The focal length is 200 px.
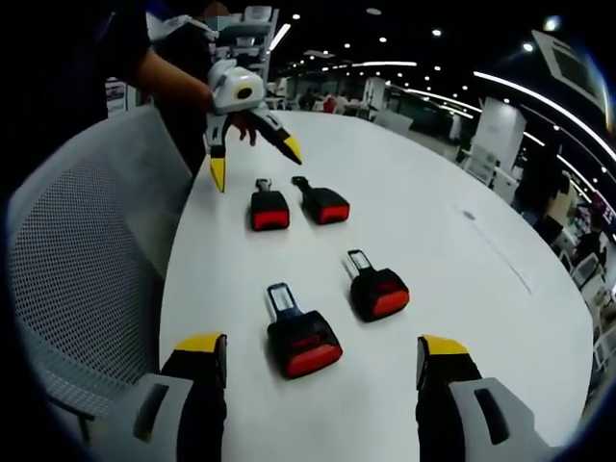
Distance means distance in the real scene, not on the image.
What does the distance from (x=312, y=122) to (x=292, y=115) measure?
282 mm

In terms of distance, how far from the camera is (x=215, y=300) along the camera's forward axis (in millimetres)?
183

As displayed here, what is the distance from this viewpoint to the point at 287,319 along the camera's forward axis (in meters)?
0.162

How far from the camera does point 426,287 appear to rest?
233 millimetres

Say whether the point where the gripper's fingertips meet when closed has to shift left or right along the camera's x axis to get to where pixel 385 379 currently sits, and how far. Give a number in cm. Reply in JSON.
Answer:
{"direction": "right", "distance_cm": 6.0}

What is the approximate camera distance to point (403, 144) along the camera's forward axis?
3.019 ft

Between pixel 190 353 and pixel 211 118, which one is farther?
pixel 211 118

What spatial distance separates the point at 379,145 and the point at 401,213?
1.758 feet

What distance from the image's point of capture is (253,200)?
27.7cm

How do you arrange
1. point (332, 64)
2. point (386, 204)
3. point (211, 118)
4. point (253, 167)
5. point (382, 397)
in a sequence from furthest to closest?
point (332, 64) → point (253, 167) → point (386, 204) → point (211, 118) → point (382, 397)

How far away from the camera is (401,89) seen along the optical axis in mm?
4527

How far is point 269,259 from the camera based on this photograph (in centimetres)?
23.7

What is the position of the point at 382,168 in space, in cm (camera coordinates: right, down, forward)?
(19.4, -19.4, 53.9)

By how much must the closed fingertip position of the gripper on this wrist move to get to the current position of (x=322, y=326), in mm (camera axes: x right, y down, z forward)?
(3, 12, 31)

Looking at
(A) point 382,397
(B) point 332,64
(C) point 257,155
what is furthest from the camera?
(B) point 332,64

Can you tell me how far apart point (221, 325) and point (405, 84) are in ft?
22.946

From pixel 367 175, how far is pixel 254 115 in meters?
0.305

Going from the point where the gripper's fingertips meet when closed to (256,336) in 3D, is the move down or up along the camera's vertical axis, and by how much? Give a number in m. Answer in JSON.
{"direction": "down", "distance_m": 0.028}

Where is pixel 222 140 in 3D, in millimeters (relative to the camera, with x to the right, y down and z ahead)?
(-136, -144, 257)

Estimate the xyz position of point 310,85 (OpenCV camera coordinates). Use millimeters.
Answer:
(-129, -4716, 5081)

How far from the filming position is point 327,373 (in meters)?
0.147

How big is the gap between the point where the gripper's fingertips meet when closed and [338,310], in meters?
0.076

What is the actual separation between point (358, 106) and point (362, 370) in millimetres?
5413

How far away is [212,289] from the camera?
0.632ft

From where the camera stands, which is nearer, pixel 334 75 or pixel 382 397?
pixel 382 397

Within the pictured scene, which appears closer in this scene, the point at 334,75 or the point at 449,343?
the point at 449,343

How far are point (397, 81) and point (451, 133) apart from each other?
7.492 ft
